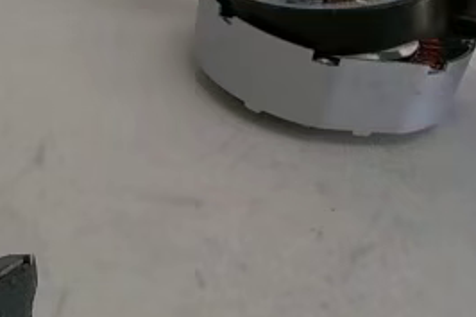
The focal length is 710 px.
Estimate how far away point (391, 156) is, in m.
0.222
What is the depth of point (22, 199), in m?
0.178
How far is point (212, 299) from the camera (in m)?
0.160
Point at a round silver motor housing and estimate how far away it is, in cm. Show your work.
Position in the image: (367, 94)
Edges: (195, 38), (453, 100)
Size in pixels = sqrt((453 - 195)^2 + (100 - 38)^2) = 265 px
True size ≈ 8.8 cm
Depth = focal length * true size / size in pixels = 710 * 8.8 / 265 = 23.6 cm
